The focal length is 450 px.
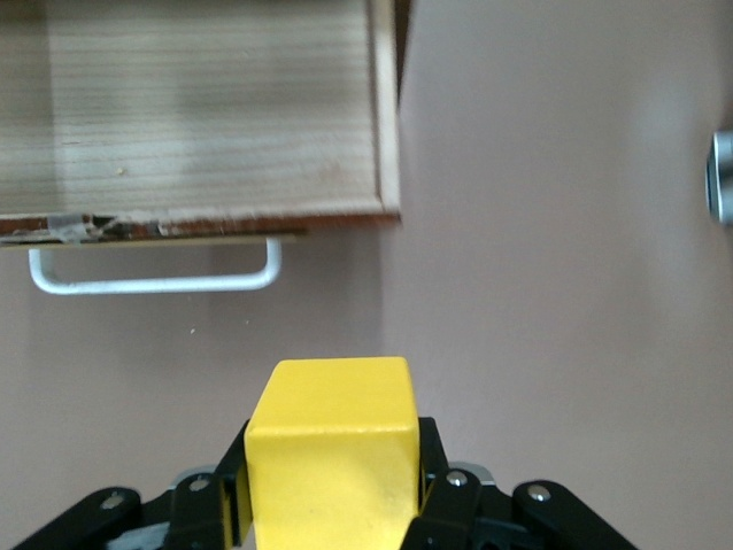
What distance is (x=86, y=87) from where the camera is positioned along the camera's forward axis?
12.84 inches

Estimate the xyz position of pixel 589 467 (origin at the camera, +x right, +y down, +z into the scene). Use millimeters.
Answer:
(217, 188, 426)

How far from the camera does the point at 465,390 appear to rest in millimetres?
430

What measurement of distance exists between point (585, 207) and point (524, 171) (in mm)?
69

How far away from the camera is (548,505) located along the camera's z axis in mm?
100

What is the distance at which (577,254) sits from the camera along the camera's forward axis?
432mm

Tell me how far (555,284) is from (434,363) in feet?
0.462

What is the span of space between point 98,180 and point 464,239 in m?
0.314

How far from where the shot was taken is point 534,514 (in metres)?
0.098

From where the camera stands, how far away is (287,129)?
322mm

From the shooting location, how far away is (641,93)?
436 millimetres

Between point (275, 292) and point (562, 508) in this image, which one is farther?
point (275, 292)

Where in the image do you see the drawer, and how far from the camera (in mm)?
(206, 115), 324 mm

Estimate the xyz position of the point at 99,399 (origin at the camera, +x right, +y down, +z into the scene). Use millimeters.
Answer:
(-263, 122, 435)

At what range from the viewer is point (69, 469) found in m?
0.433

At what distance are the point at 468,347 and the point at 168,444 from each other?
0.309 m

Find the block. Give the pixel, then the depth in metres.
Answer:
(332,454), 0.123 metres

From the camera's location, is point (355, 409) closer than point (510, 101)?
Yes

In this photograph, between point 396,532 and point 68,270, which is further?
point 68,270
